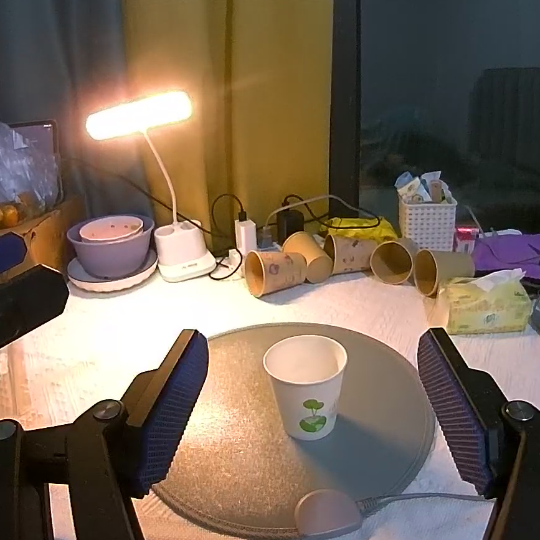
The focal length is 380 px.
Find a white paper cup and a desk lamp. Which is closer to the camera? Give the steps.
White paper cup: at (305, 368), depth ~ 34.9 cm
Desk lamp: at (184, 258), depth ~ 67.7 cm
Comparison: 34.9 < 67.7
Closer: white paper cup
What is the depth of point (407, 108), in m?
0.779
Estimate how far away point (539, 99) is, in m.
0.876
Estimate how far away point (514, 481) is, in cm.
5.2
